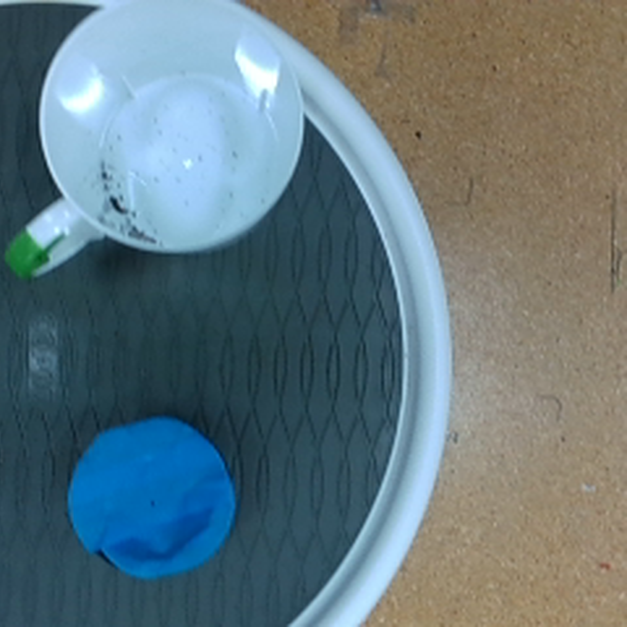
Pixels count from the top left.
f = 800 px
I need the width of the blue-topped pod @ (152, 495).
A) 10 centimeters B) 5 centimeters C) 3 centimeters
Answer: B
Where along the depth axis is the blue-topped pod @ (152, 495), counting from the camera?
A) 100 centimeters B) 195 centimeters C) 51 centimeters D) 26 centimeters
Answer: D
